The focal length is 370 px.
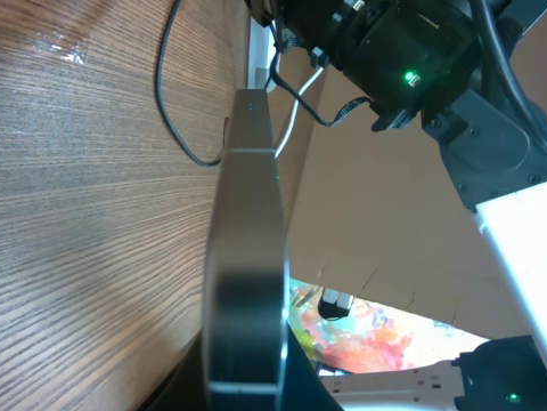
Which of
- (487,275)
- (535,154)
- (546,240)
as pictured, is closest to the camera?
(535,154)

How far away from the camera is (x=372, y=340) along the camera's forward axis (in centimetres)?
250.7

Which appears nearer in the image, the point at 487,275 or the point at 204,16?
the point at 204,16

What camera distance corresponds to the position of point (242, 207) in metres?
0.07

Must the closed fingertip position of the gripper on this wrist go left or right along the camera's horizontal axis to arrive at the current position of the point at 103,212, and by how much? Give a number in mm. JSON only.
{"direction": "left", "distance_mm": 113}

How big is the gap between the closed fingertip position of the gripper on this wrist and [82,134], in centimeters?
18.1

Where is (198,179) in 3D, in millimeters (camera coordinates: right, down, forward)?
(-80, -27, 389)

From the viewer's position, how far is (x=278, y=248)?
6.1 centimetres

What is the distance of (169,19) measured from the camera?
0.27 metres

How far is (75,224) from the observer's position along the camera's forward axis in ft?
0.76

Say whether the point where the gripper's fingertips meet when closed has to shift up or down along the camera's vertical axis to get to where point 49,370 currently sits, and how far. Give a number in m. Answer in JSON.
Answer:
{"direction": "down", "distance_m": 0.081}

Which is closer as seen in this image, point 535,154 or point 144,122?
point 535,154

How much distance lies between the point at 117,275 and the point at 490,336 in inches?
35.96

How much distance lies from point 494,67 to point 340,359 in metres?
2.63

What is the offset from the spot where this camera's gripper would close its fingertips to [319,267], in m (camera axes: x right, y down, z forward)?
(0.126, 0.127, 0.873)

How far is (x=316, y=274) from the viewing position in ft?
3.19

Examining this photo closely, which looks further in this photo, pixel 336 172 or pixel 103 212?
pixel 336 172

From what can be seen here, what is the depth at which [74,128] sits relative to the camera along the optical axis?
21.0 cm

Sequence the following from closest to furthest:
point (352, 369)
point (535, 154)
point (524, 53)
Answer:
point (535, 154) < point (524, 53) < point (352, 369)

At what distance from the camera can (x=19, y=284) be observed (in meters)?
0.20

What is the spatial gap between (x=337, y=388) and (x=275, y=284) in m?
0.40

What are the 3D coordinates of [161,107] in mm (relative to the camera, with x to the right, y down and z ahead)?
(-90, -78, 288)

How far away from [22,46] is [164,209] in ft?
0.62

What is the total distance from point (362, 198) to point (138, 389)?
0.68 meters

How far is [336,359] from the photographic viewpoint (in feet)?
8.44

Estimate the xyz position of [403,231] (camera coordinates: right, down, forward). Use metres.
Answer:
(0.308, 0.061, 0.904)

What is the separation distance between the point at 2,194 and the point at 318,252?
2.750 feet
